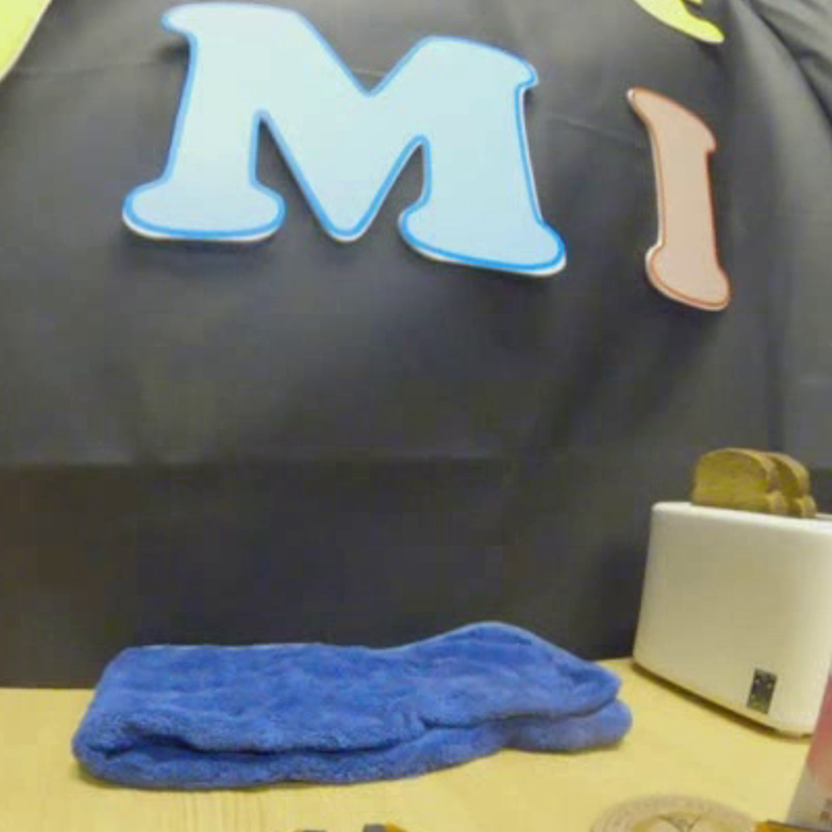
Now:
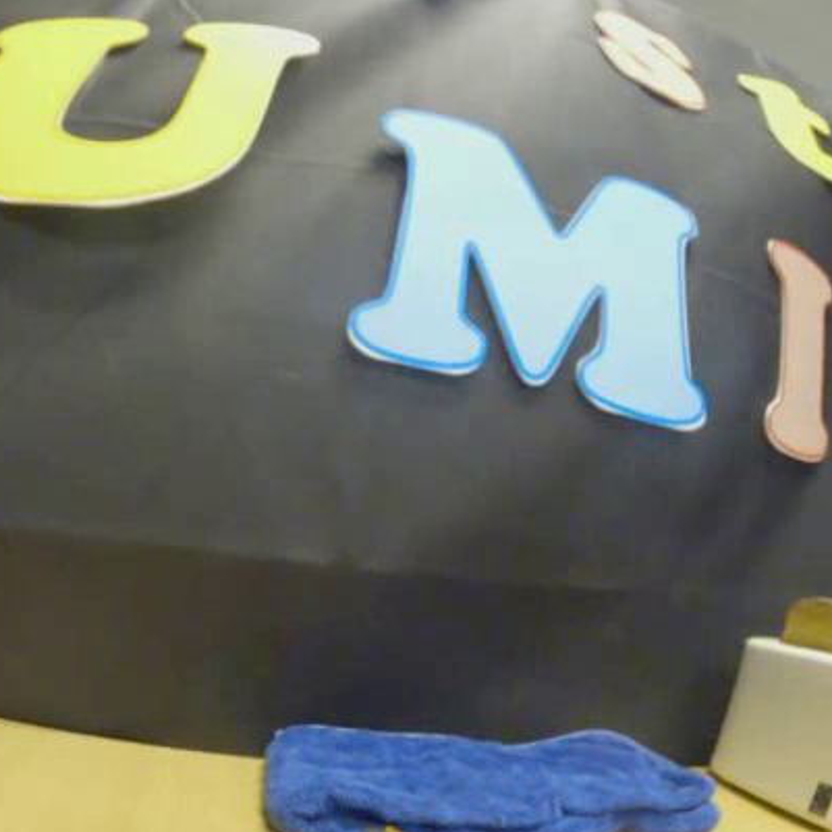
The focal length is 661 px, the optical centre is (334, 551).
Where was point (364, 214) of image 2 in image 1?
[145, 105]
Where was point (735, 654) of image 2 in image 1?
[643, 524]
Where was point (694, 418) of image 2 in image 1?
[551, 261]
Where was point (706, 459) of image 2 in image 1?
[578, 309]
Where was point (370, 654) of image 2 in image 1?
[199, 562]
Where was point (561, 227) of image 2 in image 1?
[370, 86]
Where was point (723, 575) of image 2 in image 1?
[618, 437]
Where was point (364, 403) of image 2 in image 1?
[155, 287]
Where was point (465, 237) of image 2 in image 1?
[255, 106]
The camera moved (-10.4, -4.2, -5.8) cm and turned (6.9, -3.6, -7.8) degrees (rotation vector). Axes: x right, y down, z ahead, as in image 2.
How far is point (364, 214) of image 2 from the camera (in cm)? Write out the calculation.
In image 1: (145, 105)
Lens distortion: too large to triangulate
Depth by eye ≈ 53.3 cm
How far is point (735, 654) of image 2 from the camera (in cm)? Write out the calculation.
In image 1: (643, 524)
Lens distortion: too large to triangulate
Depth by eye ≈ 62.4 cm
